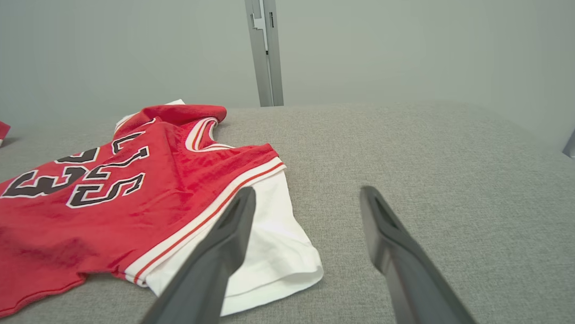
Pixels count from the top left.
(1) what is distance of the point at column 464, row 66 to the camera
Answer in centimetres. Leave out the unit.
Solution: 68.0
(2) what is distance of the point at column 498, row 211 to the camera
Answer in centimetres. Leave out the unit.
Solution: 24.0
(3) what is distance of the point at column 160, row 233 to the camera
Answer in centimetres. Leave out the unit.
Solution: 22.6
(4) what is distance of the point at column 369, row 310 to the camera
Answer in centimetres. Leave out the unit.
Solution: 17.7
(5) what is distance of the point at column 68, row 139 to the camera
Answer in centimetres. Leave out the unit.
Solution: 42.8
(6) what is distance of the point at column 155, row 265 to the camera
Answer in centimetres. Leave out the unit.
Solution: 20.3
